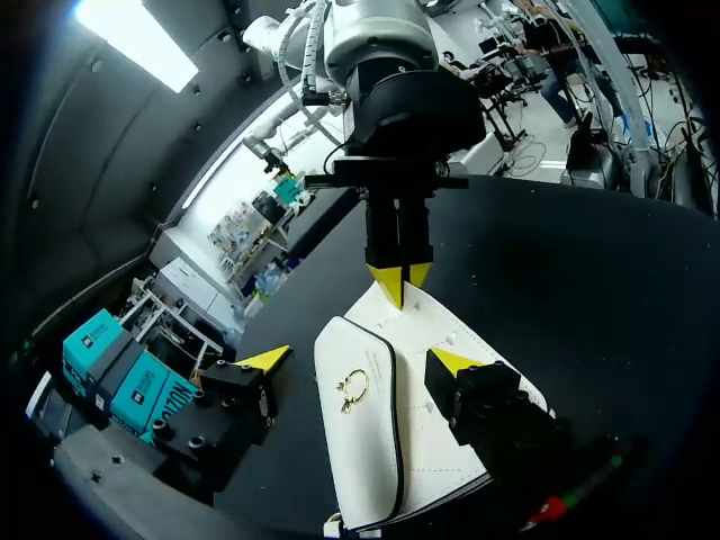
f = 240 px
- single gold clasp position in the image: (354, 388)
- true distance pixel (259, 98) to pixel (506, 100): 14.2 ft
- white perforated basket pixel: No white perforated basket in this image
